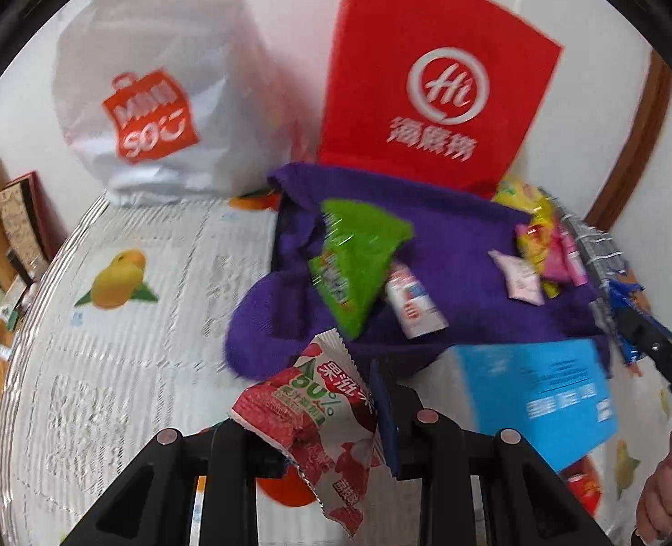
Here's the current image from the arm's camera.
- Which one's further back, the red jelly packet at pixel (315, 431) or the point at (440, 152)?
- the point at (440, 152)
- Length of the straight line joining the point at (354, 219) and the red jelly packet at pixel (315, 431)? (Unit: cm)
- 12.9 cm
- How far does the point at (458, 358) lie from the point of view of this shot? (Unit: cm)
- 12.5 cm
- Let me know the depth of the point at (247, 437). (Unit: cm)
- 6.8 cm
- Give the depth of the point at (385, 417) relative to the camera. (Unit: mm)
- 83 mm
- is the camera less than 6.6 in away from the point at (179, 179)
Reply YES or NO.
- NO
